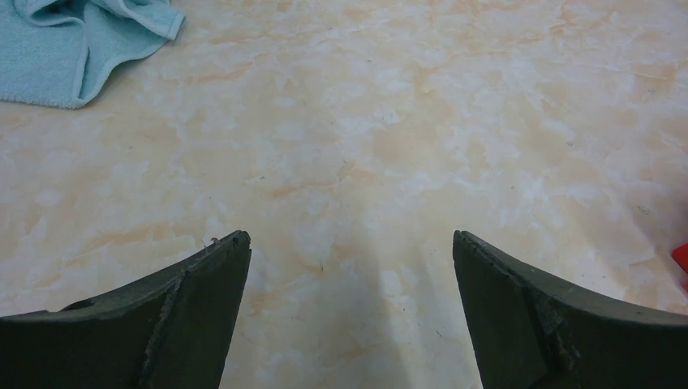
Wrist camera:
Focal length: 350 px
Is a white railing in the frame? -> no
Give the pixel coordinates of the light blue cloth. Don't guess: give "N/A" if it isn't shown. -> (73, 40)
